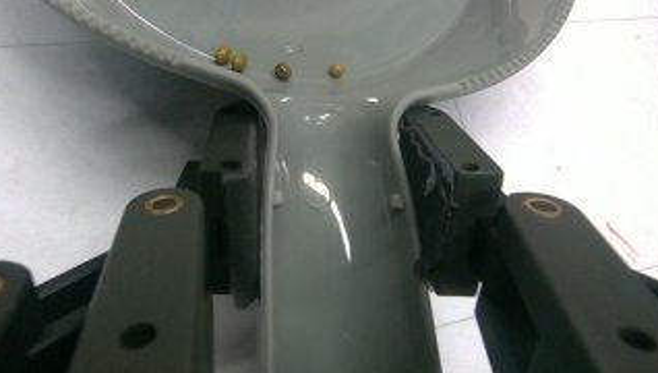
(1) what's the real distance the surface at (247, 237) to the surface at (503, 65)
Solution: 68 mm
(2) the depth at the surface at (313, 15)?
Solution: 126 mm
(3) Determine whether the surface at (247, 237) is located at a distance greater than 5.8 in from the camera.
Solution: No
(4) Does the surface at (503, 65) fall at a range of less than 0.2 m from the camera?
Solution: Yes
